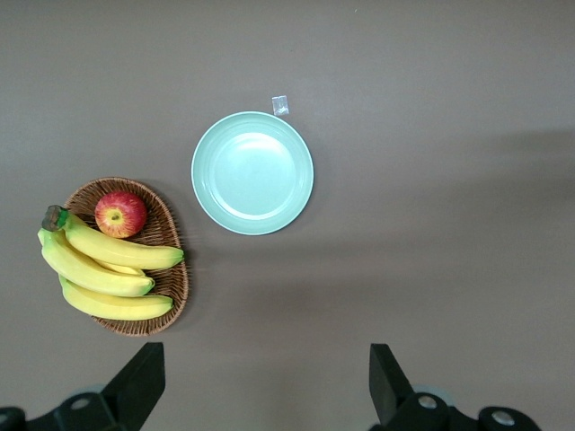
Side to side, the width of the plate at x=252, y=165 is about 20 centimetres.
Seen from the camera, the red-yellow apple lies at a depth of 54 centimetres.
